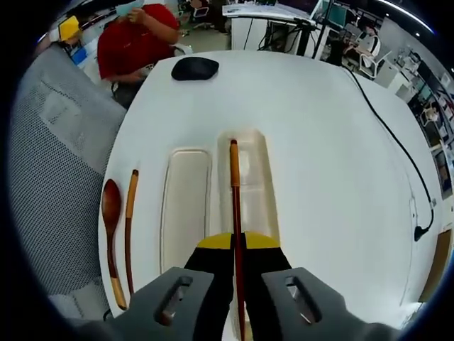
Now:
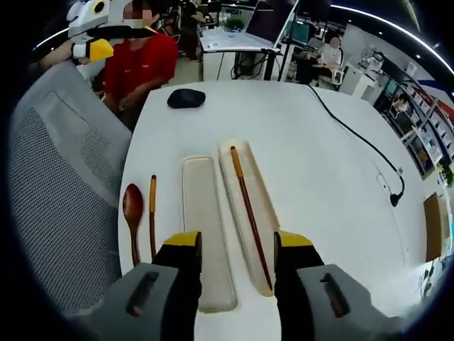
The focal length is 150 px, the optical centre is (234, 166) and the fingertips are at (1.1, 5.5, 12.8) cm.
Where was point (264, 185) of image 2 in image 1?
[274, 191]
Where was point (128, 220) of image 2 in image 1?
[105, 220]
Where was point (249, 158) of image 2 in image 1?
[259, 154]
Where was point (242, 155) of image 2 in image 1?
[251, 151]
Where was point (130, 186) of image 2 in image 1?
[109, 182]
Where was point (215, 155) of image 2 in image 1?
[215, 147]
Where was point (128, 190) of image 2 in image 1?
[106, 186]
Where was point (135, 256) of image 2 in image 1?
[110, 260]
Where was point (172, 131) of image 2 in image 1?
[170, 110]
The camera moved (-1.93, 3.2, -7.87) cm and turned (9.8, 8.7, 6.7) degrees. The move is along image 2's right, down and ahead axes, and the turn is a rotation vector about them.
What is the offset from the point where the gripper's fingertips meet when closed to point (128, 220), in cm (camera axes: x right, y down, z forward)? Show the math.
In image 1: (105, 220)
Lens distortion: too large to triangulate
Estimated depth ≈ 17.2 cm
Right of the camera ≈ -15.7 cm
Down from the camera ≈ 8.0 cm
Offset = (right, down, depth) − fingertips = (-15.7, 8.0, 17.2) − (1.1, 5.5, 12.8) = (-16.8, 2.5, 4.4) cm
Would the fingertips close on that exact spot? no
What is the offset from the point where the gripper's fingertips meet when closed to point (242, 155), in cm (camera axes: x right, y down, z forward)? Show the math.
In image 1: (251, 151)
Lens distortion: small
Corrected for the turn = (251, 151) rotated by (-9.8, -8.7, -6.7) degrees = (228, 176)
Parallax in y = 176 − 155 = 21 px
Pixels from centre = 176 − 166 = 10 px
Depth = (focal length × move down − pixels from centre × move ahead) ÷ parallax = (150 × 3.2 − 10 × (-7.87)) ÷ 21 = (480 − (-78.7)) ÷ 21 = 558.7 ÷ 21 = 26.6 cm
Right of the camera ≈ 1.6 cm
Down from the camera ≈ -1.9 cm
Offset = (right, down, depth) − fingertips = (1.6, -1.9, 26.6) − (1.1, 5.5, 12.8) = (0.5, -7.4, 13.8) cm
Would the fingertips close on that exact spot? no
